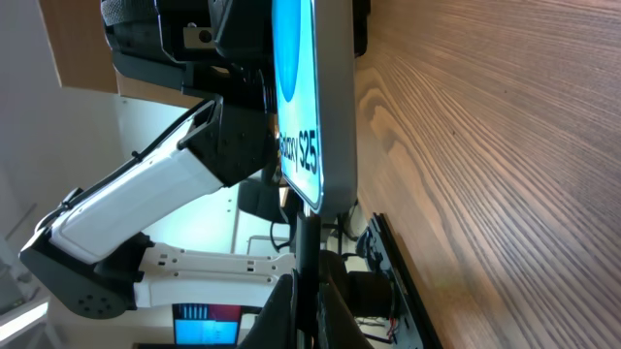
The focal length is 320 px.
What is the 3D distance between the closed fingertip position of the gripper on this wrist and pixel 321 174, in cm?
5.0

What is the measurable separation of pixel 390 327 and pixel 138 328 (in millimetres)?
4324

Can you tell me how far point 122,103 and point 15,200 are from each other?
1545 millimetres

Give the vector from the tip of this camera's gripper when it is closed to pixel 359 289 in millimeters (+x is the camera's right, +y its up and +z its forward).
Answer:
(72, -123, 335)

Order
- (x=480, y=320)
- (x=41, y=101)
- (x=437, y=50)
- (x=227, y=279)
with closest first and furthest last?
(x=480, y=320)
(x=227, y=279)
(x=437, y=50)
(x=41, y=101)

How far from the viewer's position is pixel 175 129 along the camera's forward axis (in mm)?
281

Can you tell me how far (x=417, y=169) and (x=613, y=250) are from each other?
263 millimetres

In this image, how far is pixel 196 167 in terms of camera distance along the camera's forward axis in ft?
0.84

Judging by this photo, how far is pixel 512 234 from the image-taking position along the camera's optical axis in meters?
0.30

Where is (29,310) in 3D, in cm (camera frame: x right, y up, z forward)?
(-285.9, -140.9, 321.0)

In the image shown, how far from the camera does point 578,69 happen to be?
254mm

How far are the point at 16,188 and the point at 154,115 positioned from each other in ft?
5.27

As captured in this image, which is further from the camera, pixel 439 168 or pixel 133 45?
pixel 439 168

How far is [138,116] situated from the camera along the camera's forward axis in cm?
317.5

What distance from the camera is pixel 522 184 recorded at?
0.29m

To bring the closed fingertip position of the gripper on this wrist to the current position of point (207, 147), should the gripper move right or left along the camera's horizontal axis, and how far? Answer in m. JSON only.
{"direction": "left", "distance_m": 0.078}

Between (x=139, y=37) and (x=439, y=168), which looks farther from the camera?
(x=439, y=168)

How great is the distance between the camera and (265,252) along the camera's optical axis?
12.045 feet

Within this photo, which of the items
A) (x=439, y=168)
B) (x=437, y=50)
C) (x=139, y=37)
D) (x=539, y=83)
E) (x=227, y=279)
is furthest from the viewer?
(x=437, y=50)

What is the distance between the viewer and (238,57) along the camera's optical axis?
13.7cm

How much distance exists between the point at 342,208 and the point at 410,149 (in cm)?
46.3

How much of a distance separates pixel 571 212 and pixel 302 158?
274mm

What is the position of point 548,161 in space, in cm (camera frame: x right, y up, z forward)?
(20.9, 1.1, 27.0)

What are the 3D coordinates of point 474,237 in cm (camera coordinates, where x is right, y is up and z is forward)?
(18.4, -7.0, 34.3)

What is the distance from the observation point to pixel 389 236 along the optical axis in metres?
0.52

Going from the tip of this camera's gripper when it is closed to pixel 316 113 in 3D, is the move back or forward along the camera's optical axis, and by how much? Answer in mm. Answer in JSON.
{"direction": "back", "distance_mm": 38}
